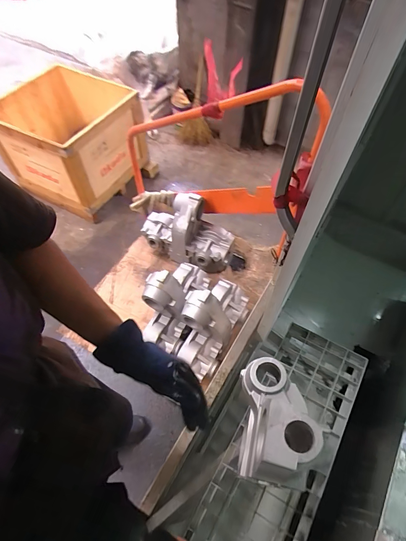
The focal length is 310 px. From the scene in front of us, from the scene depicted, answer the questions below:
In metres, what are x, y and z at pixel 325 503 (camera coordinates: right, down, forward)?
(0.475, 0.905, 1.095)

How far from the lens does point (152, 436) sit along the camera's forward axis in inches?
44.45

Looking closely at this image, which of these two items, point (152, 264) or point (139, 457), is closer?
point (139, 457)

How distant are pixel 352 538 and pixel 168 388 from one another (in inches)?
40.40

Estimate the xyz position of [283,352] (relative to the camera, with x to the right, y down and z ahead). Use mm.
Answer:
(330, 338, 1230)

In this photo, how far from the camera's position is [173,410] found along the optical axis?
3.928 feet

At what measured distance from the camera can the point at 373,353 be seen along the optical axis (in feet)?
4.533

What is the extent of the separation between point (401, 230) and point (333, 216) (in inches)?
12.24

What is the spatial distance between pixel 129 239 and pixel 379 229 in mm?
1742

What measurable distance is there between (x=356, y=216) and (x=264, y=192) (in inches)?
20.29

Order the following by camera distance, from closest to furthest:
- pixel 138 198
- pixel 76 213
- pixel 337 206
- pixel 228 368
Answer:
pixel 228 368
pixel 337 206
pixel 138 198
pixel 76 213

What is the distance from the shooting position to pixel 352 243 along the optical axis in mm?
1587

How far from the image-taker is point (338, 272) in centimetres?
163.5

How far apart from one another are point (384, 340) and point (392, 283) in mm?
325

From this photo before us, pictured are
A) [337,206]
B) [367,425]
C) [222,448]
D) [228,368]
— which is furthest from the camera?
[337,206]

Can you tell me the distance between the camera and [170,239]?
1.509 m

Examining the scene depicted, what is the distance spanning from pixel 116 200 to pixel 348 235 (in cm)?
175.6

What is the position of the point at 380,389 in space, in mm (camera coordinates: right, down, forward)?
(787, 527, 1299)

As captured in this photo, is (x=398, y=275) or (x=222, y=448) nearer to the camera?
(x=222, y=448)

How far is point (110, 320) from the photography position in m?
0.406

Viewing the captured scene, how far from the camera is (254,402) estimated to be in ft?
2.647

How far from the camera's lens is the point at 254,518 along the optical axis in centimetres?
85.1

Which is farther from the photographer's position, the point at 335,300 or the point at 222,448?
the point at 335,300
